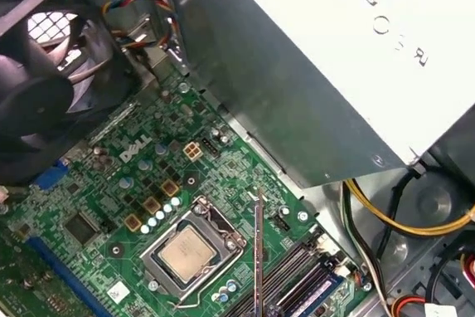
### Swinging the camera right or left would put the black fan near (38, 104) closer to the centre of view. Which is it?
left

### Suppose you skip the processor socket near (201, 243) except when it is nearer the camera than the black fan near (38, 104). Do you skip the processor socket near (201, 243)?
yes

### Using top-left origin pixel coordinates, which of the processor socket near (201, 243) or the black fan near (38, 104) has the maximum vertical coordinate?
the processor socket

### If a scanner read this picture from top to bottom, which of the processor socket near (201, 243) or the black fan near (38, 104) would get scanned first?
the black fan

### If this photo were mirrored horizontally, which would appear on the right, the black fan near (38, 104) or the processor socket near (201, 243)?
the black fan

